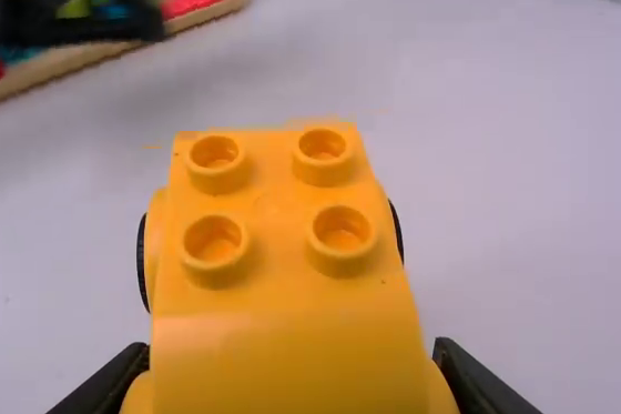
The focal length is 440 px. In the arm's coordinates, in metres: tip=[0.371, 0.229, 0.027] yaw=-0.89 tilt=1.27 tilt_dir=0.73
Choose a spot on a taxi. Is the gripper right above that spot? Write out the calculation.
Taxi: at (286, 302)
Spot straight below the gripper: (290, 366)
Offset right in the image ≈ 0.005 m
Offset up in the image ≈ -0.009 m (measured parallel to the ground, though from here the point appears above the landing spot)
Image right, in the arm's axes = (cos(yaw), sin(yaw)) = (cos(-0.89), sin(-0.89)) = (0.629, -0.777)
Image up, in the arm's axes = (-sin(yaw), cos(yaw)) = (0.777, 0.629)
Move = offset right × image right + offset up × image up = 0.005 × (0.629, -0.777) + (-0.009) × (0.777, 0.629) = (-0.004, -0.010) m
Target = tip + move = (0.371, 0.229) + (-0.004, -0.010) = (0.367, 0.219) m
Length of the move = √((-0.004)² + (-0.010)²) = 0.011 m
Lined up (within 0.02 m)? 0.011 < 0.02, so yes
